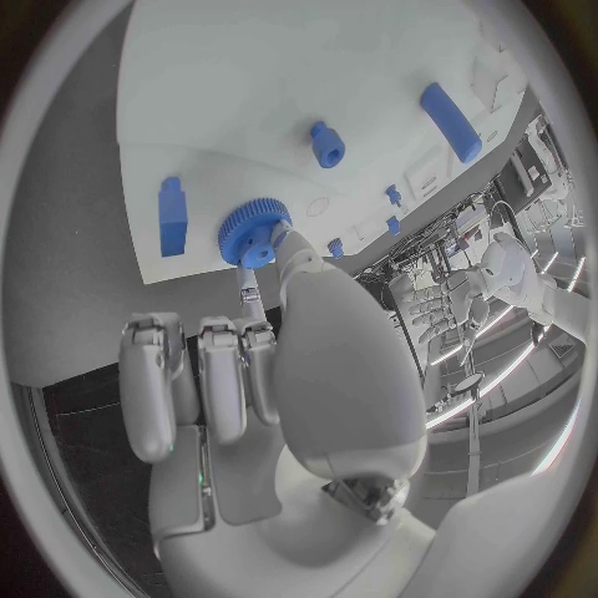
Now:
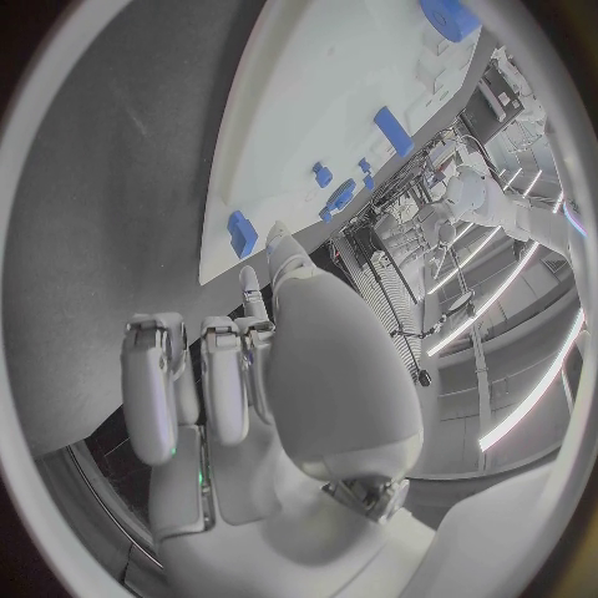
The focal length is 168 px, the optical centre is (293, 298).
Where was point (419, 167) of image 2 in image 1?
[444, 230]
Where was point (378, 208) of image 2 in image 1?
[395, 264]
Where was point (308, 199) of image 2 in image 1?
[311, 214]
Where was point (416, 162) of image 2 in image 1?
[443, 223]
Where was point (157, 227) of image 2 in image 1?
[63, 173]
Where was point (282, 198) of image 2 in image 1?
[264, 189]
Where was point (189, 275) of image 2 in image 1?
[129, 264]
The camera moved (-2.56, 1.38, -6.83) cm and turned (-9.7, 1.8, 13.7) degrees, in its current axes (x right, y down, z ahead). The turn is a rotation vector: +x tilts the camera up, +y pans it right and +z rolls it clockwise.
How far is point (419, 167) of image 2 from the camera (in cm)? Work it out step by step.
In image 1: (444, 230)
Lens distortion: too large to triangulate
Estimated depth ≈ 53.1 cm
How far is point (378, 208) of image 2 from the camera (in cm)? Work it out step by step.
In image 1: (395, 264)
Lens distortion: too large to triangulate
Estimated depth ≈ 74.3 cm
